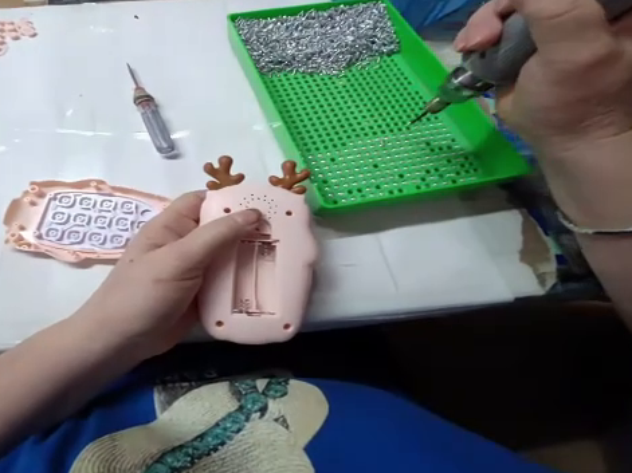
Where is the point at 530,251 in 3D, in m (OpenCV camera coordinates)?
(0.138, 0.008, 0.340)

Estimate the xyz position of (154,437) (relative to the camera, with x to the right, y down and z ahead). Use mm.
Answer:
(-79, 124, 216)

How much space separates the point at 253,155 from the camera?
320 mm

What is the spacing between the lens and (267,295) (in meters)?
0.25

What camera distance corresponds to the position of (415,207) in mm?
329

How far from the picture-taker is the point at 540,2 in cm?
17.2

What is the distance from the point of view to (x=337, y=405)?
0.24 meters

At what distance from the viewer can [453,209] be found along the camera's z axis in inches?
13.36

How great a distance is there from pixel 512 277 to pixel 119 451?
265 millimetres

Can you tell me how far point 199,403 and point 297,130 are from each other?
0.24m

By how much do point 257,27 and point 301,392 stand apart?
35.2cm

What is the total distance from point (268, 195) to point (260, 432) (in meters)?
0.15

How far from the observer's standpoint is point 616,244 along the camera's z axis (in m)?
0.28

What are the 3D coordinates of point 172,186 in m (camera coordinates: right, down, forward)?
(-0.107, -0.048, 0.299)

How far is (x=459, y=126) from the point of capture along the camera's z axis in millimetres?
350

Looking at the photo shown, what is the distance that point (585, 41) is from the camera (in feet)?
0.60

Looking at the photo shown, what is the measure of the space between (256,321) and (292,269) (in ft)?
0.14
